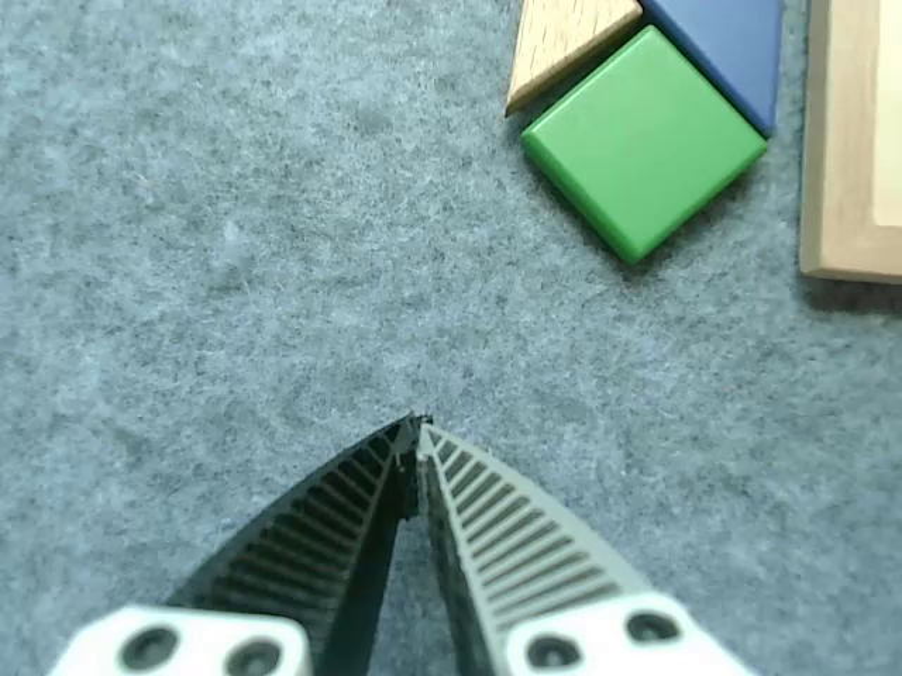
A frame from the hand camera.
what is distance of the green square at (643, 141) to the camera Estimated at 127 mm.
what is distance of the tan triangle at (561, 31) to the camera Estimated at 130 mm.
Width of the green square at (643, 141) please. Around 35 mm, I'd say.
